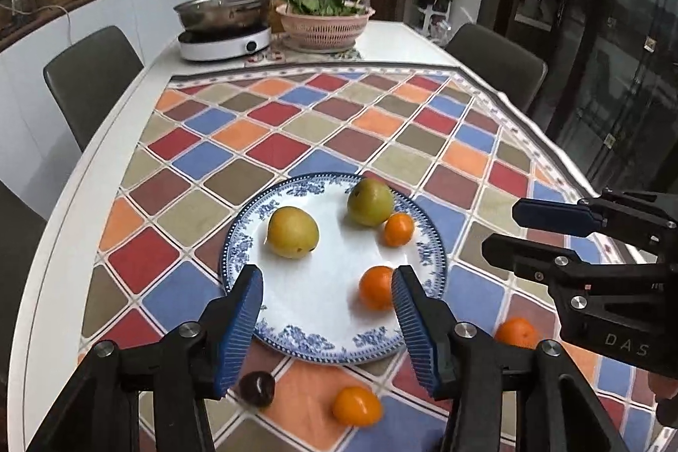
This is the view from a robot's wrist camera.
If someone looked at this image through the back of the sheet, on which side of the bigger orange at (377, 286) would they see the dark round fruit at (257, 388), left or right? Right
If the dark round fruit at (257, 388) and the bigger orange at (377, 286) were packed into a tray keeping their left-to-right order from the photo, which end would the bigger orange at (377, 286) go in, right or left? Right
